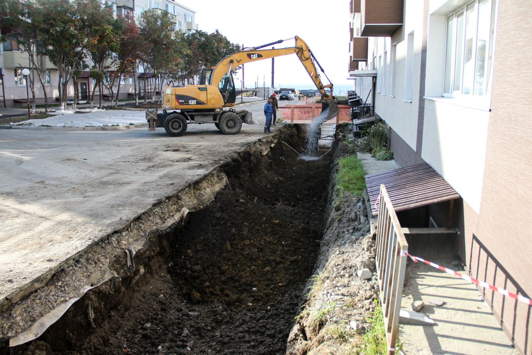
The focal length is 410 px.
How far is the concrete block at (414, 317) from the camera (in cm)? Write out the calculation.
Edges: (399, 316), (434, 322)
Physical size ≈ 32.4 cm
Size in pixels = √((434 − 399)² + (322 − 316)²) = 36 px
Depth = focal length × physical size ÷ size in pixels = 410 × 32.4 ÷ 36 = 369.0 cm
